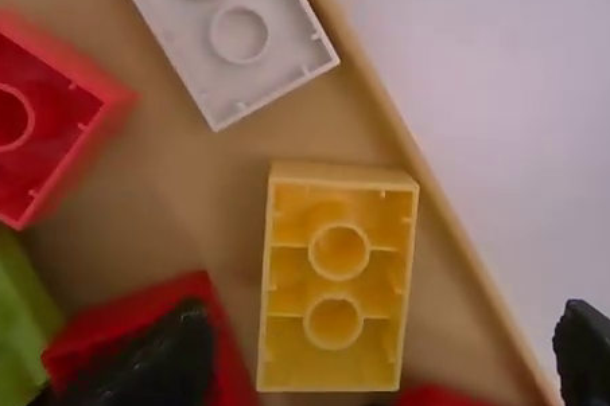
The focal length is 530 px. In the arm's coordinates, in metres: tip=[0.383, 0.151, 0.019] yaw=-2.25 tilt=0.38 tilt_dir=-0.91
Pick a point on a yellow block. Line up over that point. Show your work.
Yellow block: pixel (335, 276)
Where the gripper would land: (374, 288)
Gap right in the picture ≈ -0.009 m
Gap up in the picture ≈ 0.004 m
Picture right, in the arm's axes = (cos(yaw), sin(yaw)) = (cos(-2.25), sin(-2.25)) = (-0.628, -0.778)
Picture up, in the arm's axes = (-sin(yaw), cos(yaw)) = (0.778, -0.628)
Move = gap right * picture right + gap up * picture up = -0.009 * (-0.628, -0.778) + 0.004 * (0.778, -0.628) = (0.009, 0.004) m
New position = tip + move = (0.383, 0.151) + (0.009, 0.004) = (0.392, 0.155) m
Distance to move = sqrt(0.009^2 + 0.004^2) = 0.010 m
Lined up to begin with (within 0.02 m)? 0.010 < 0.02, so yes
